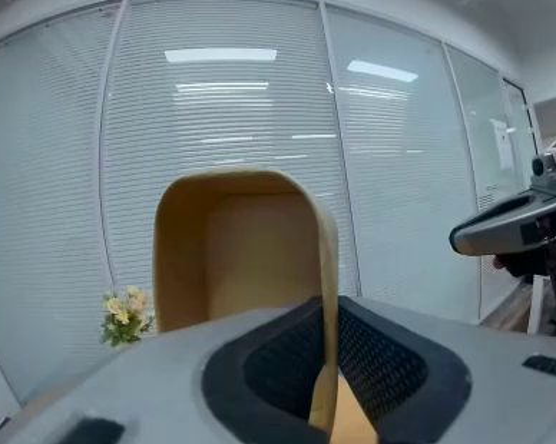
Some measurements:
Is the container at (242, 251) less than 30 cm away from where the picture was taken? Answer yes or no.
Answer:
Yes.
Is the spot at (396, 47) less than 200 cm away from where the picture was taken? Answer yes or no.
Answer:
Yes.
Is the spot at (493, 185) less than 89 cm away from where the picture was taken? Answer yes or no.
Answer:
No.
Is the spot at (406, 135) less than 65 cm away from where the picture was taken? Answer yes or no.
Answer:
No.
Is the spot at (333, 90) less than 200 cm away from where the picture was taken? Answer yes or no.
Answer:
Yes.
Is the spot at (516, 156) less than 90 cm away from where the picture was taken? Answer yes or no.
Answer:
No.
